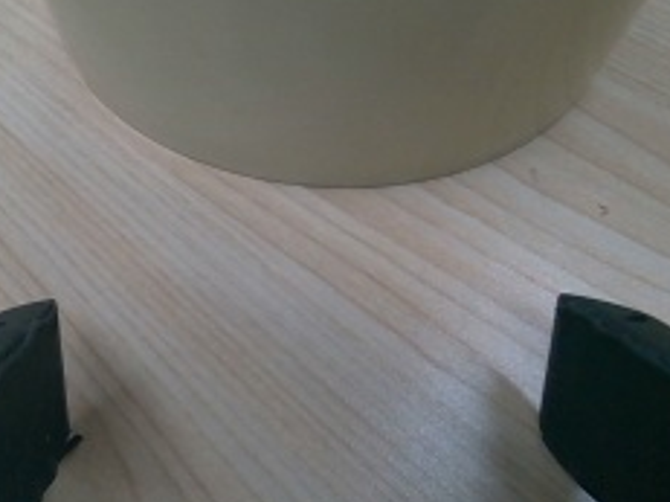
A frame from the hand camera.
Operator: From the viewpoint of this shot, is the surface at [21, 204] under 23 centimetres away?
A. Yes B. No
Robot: A
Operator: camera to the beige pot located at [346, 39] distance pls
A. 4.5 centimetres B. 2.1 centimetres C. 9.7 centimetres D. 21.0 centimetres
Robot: C
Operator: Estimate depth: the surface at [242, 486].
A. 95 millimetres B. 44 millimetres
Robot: A
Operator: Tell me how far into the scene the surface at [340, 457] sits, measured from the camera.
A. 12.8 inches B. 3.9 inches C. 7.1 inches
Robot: B
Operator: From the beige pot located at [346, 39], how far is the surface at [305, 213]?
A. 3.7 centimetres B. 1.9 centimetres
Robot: A
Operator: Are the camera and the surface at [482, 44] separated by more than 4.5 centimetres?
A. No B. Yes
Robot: B
